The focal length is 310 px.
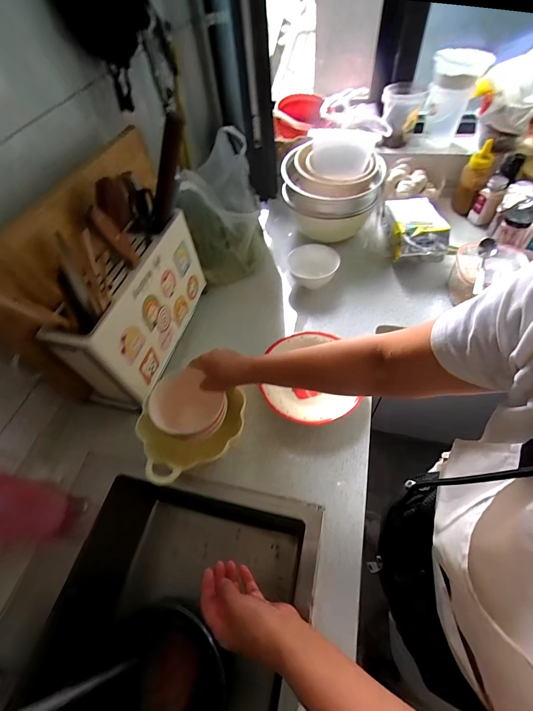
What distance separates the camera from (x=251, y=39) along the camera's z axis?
0.550 meters

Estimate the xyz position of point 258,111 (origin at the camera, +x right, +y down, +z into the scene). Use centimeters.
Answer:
(-1.5, -49.1, 63.1)

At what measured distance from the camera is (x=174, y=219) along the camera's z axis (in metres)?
0.622

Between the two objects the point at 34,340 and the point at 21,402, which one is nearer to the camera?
the point at 34,340

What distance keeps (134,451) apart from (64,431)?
0.136 meters

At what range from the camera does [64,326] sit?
449 millimetres

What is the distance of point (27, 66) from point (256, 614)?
100.8cm

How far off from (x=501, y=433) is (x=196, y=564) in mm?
614

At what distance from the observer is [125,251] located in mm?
505

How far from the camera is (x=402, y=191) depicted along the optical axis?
0.889 m

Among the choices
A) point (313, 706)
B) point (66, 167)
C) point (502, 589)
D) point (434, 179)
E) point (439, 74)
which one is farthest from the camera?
point (434, 179)

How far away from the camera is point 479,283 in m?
0.644

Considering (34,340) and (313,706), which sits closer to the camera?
(313,706)

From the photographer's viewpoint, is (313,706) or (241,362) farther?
(241,362)

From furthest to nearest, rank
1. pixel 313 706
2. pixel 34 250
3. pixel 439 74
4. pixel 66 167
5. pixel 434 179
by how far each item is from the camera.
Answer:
pixel 434 179
pixel 439 74
pixel 66 167
pixel 34 250
pixel 313 706

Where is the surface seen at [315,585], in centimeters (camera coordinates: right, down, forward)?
(7.3, 34.0, 46.4)

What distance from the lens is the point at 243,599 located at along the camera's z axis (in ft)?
1.159

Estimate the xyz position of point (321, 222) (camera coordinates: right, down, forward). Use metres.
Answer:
(0.143, -0.346, 0.818)

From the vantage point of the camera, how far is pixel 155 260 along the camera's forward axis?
22.85 inches

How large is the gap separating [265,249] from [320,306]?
0.783 feet

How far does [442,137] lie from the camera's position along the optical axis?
3.044 feet

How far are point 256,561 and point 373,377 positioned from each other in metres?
0.496

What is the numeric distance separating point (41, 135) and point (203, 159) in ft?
1.861
